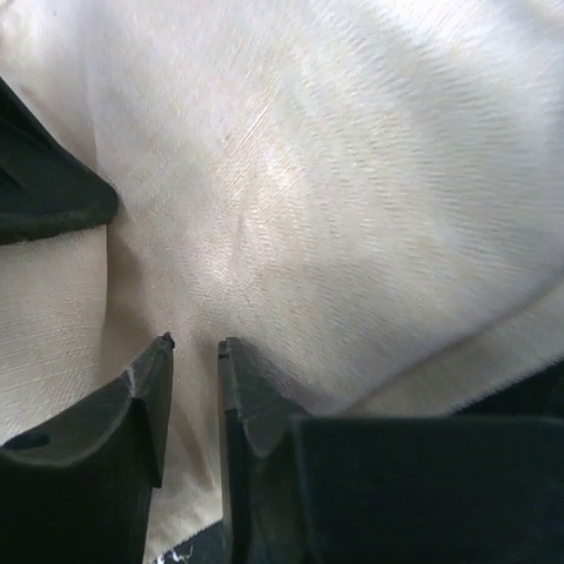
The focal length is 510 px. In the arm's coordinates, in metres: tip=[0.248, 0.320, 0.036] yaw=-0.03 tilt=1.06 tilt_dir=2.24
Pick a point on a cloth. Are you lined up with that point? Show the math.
Cloth: pixel (409, 173)
Where the gripper would land if lowered straight down: (216, 341)
Offset right in the image ≈ 0.058 m
Offset up in the image ≈ 0.047 m
Image right, in the arm's axes = (cos(yaw), sin(yaw)) = (cos(-0.03), sin(-0.03)) = (1.000, -0.030)
Image up, in the arm's axes = (-sin(yaw), cos(yaw)) = (0.030, 1.000)
Move = offset right · image right + offset up · image up = 0.058 · (1.000, -0.030) + 0.047 · (0.030, 1.000) = (0.059, 0.045) m
Target = tip + move = (0.248, 0.320) + (0.059, 0.045) = (0.307, 0.365) m
Length of the move = √(0.059² + 0.045²) = 0.074 m
Lined up (within 0.02 m)? 0.074 ≥ 0.02, so no
